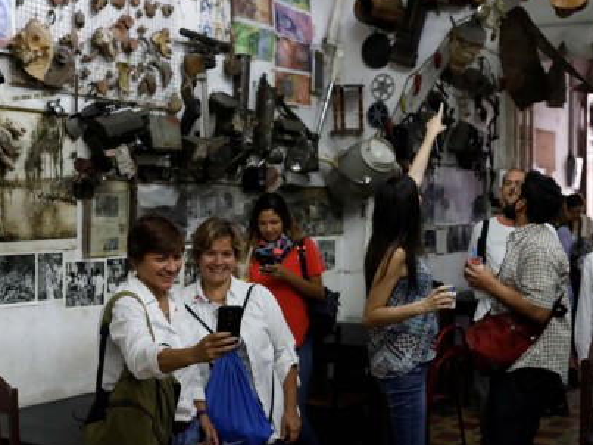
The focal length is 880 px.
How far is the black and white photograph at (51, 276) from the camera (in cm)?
421.5
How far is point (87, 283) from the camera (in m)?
4.398
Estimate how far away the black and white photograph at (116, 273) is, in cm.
456.2
